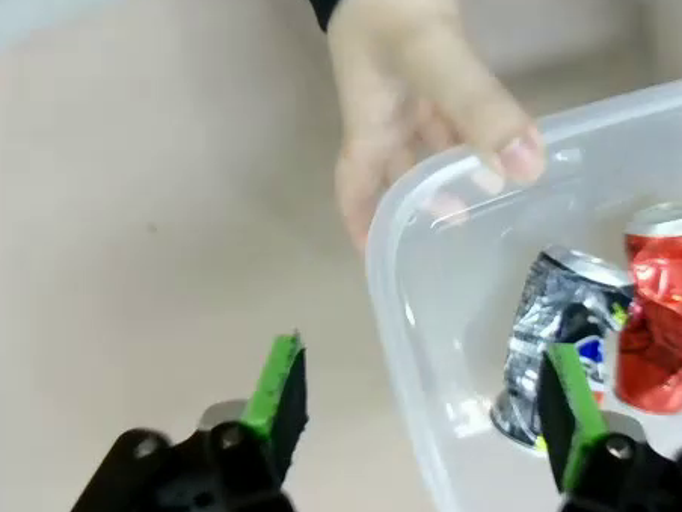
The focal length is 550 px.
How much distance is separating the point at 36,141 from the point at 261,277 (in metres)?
0.20

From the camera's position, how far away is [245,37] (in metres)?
0.37

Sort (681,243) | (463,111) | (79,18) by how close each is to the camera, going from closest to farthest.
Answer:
(463,111), (681,243), (79,18)

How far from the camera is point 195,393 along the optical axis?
0.42 meters

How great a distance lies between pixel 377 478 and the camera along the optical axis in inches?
17.85

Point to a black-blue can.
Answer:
(537, 320)

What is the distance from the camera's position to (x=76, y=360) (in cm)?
40.2

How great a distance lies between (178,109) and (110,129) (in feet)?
0.17

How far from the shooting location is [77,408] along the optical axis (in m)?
0.41

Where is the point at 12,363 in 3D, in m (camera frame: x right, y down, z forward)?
(-0.276, 0.091, 0.396)

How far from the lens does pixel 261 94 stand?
0.38 metres

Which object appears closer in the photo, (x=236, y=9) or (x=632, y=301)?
(x=632, y=301)

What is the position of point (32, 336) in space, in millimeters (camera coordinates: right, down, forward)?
(-251, 66, 394)

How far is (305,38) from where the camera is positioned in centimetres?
37.1

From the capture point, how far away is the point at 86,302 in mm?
394

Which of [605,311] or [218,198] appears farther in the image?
[218,198]

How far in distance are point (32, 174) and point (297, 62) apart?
21.8 cm

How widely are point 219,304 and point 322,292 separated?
0.257ft
